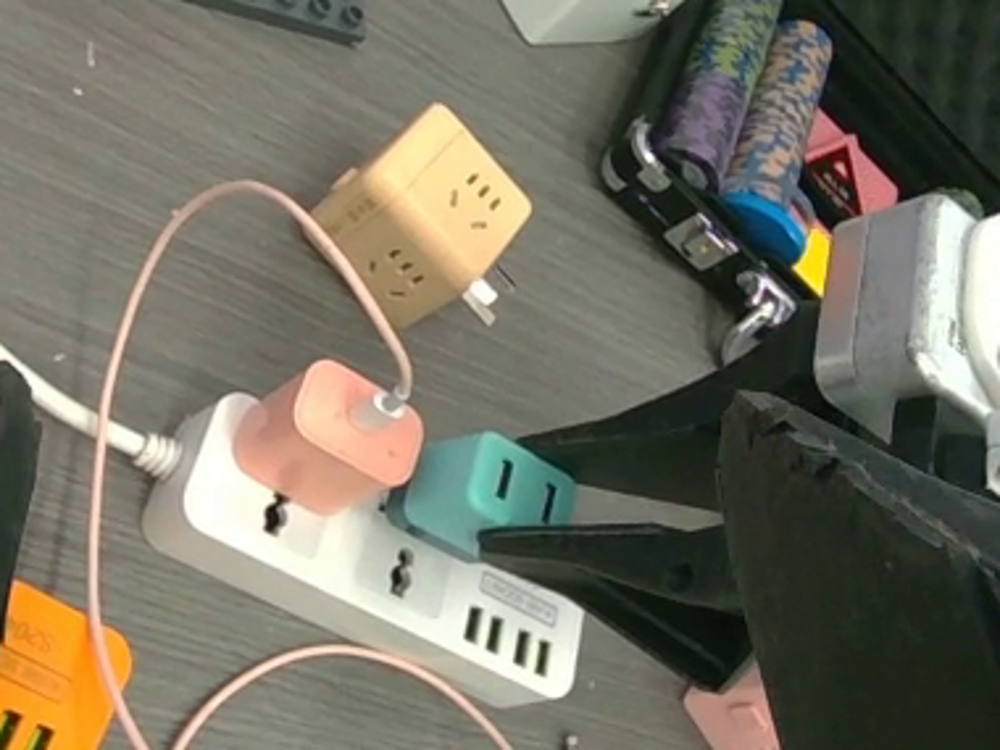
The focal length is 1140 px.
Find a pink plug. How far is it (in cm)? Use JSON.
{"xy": [330, 440], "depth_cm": 32.8}
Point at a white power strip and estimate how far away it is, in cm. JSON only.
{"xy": [343, 567], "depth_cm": 36.5}
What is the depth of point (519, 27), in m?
0.57
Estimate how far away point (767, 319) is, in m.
0.55
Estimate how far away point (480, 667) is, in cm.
38.5
